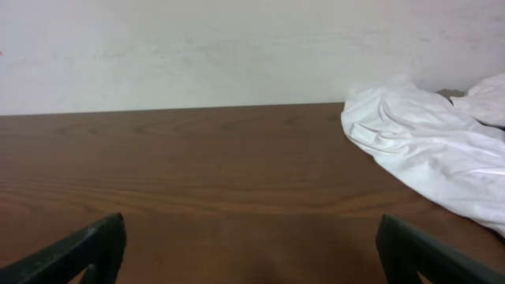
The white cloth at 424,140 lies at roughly 37 cm from the camera.
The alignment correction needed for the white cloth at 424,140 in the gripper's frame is 25 cm right and 8 cm down.
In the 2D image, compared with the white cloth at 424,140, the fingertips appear lower.
